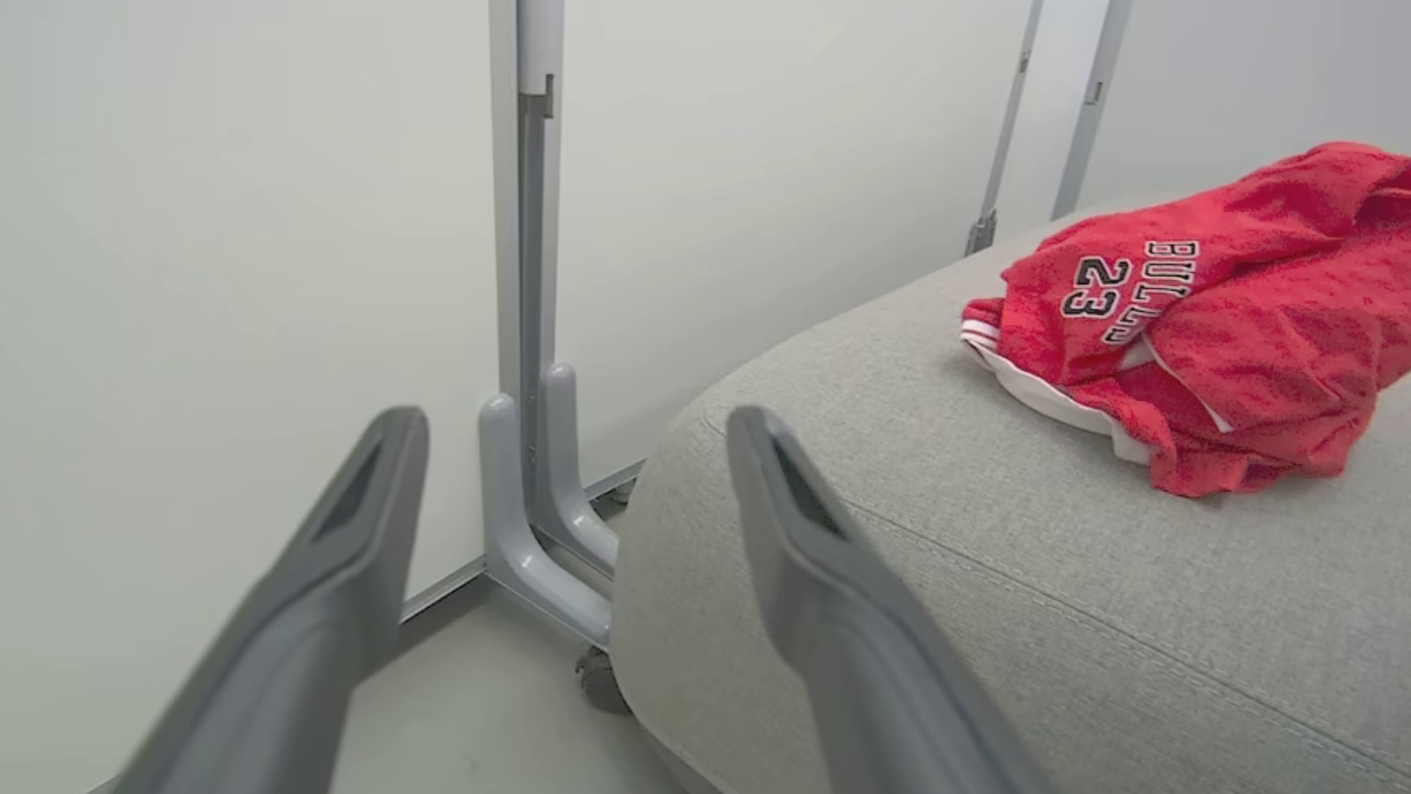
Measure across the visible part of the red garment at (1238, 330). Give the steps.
True size ≈ 13.9 cm
Endpoints: (1196, 195), (1283, 473)
Apparent size = √((1283 - 1196)² + (473 - 195)²) = 291 px
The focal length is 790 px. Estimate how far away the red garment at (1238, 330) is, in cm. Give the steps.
Depth = focal length × true size / apparent size = 790 × 13.9 / 291 = 37.7 cm
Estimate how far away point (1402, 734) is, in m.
0.261
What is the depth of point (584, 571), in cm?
76.7
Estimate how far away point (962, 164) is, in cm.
129.8
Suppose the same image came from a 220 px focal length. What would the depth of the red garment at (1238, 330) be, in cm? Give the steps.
Depth = focal length × true size / apparent size = 220 × 13.9 / 291 = 10.5 cm
